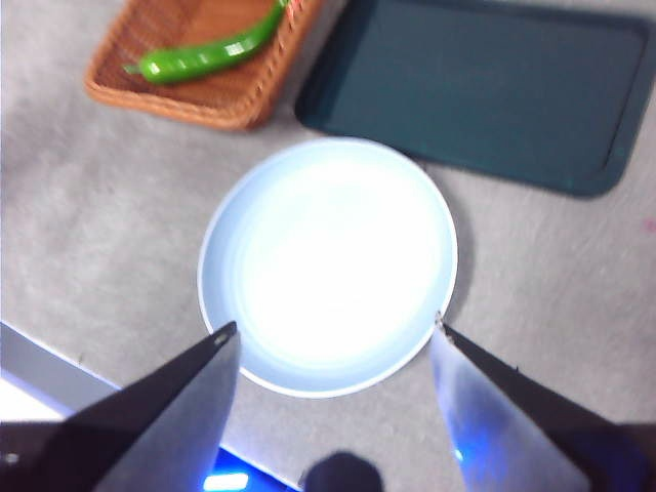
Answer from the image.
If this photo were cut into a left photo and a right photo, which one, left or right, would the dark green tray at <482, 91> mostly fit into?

right

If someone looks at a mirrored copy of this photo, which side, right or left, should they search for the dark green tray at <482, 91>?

left

